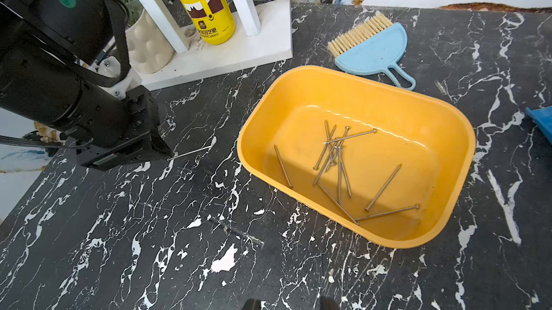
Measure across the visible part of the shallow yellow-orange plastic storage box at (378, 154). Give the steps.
Actual span: about 24.9 cm
Edge pixels: (266, 92), (457, 198)
Span in the image = sqrt((457 - 266)^2 + (198 - 92)^2) = 218 px
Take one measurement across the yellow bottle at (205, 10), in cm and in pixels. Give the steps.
Actual span: about 6.9 cm
Edge pixels: (190, 17), (225, 1)
Span in the image = sqrt((225 - 190)^2 + (17 - 1)^2) = 38 px
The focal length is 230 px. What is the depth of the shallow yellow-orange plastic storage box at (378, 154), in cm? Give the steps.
Depth = focal length * actual span / span in the image = 230 * 24.9 / 218 = 26.3 cm
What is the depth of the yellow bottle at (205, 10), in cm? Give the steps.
Depth = focal length * actual span / span in the image = 230 * 6.9 / 38 = 41.8 cm
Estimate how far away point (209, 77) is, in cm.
45.6
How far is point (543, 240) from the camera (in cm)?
23.6
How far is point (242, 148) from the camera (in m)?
0.29
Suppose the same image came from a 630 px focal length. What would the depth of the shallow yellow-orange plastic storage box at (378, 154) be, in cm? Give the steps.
Depth = focal length * actual span / span in the image = 630 * 24.9 / 218 = 72.0 cm
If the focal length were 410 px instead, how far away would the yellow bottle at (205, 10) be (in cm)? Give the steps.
Depth = focal length * actual span / span in the image = 410 * 6.9 / 38 = 74.4 cm
